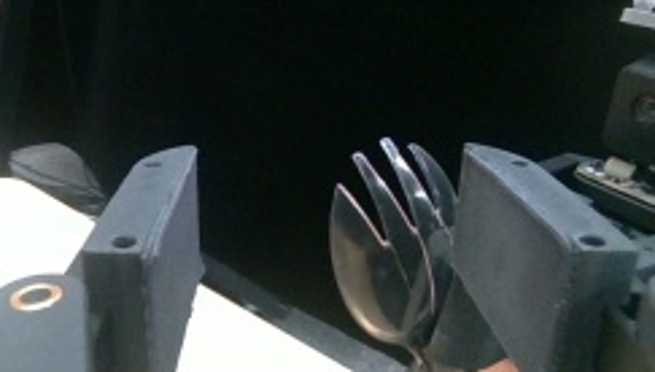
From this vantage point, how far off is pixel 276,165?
approx. 51.0 in
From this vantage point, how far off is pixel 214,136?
approx. 53.0 in
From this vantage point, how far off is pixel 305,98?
approx. 48.1 in
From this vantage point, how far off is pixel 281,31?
approx. 47.4 in
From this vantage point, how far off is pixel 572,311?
approx. 3.2 in
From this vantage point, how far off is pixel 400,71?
approx. 44.1 in
